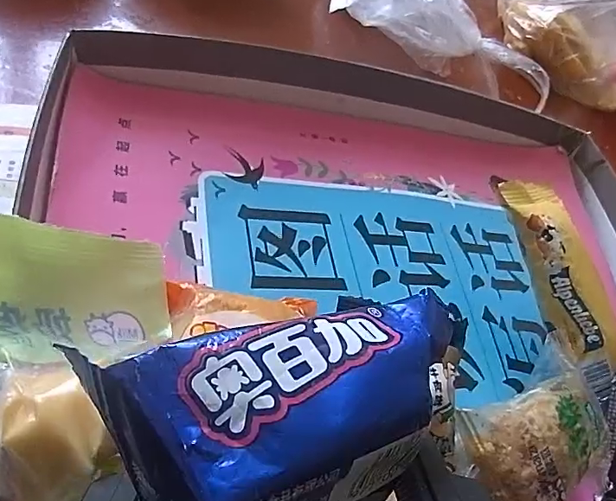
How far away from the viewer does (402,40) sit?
1.172 feet

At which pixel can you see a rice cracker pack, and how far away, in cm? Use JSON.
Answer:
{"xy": [537, 438], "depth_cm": 15.0}

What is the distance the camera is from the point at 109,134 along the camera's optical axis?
202 millimetres

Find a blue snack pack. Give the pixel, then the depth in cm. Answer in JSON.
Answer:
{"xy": [286, 403], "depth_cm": 7.3}

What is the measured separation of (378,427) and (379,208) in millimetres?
164

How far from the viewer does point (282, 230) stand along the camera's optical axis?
8.24 inches

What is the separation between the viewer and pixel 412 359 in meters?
0.086

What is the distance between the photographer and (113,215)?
18.4cm

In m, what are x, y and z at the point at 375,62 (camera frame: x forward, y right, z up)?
(0.345, 0.046, 0.127)

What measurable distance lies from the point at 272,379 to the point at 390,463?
0.095 feet

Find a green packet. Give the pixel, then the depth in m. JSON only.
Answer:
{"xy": [27, 291], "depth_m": 0.122}

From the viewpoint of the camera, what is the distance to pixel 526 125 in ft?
0.970

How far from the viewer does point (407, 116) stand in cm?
27.5

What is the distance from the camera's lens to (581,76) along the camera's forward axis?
412 millimetres

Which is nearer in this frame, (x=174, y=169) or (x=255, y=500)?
(x=255, y=500)

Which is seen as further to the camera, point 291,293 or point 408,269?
point 408,269

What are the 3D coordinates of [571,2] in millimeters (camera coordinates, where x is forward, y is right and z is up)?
(412, 241, 232)

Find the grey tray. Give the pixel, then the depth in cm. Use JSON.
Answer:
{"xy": [304, 66], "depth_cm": 24.3}

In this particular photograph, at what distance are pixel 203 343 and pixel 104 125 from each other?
158 millimetres

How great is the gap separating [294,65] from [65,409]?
189mm

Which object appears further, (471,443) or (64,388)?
(471,443)
